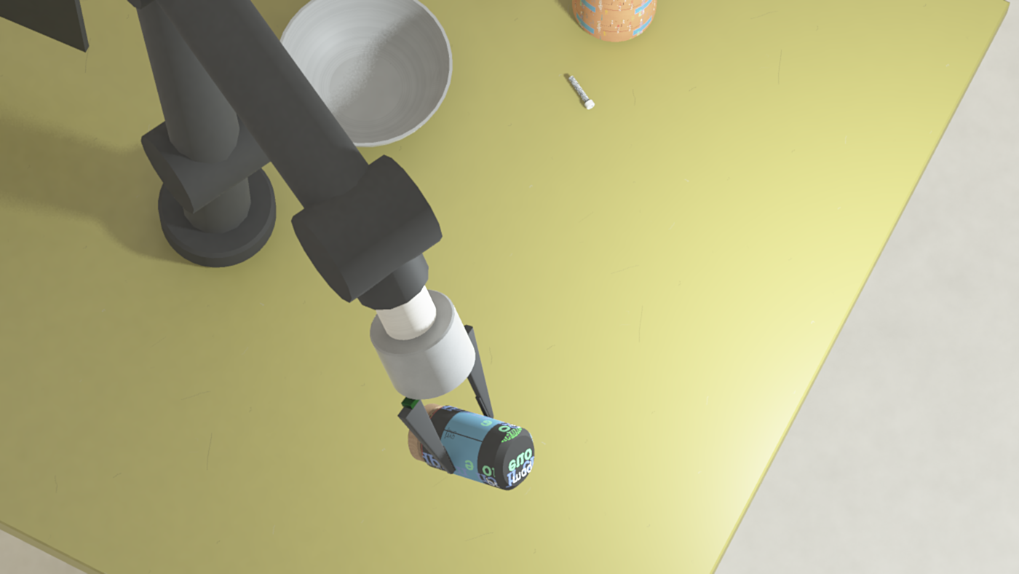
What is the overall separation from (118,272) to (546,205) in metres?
0.451

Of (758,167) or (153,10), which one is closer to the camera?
(153,10)

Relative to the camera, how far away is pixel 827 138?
4.327 metres

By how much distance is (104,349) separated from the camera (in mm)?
4235

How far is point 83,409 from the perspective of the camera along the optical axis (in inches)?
165.80

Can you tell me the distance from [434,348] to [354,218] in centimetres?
17.1

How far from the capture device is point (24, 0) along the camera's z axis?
4.168 metres

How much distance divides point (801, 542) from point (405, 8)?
102.2 cm

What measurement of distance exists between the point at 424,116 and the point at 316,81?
5.17 inches

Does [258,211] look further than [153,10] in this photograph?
Yes

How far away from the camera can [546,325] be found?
424.8cm

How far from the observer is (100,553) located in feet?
13.634

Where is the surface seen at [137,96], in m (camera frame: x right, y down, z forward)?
(-0.391, -0.200, 4.337)

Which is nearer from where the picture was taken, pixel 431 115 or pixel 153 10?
pixel 153 10

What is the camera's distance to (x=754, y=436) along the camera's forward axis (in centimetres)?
420.7

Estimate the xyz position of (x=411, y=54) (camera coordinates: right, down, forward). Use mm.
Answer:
(-103, -244, 4342)

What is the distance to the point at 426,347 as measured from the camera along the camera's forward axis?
147.04 inches

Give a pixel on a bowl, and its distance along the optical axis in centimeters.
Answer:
(373,64), 434.8 centimeters
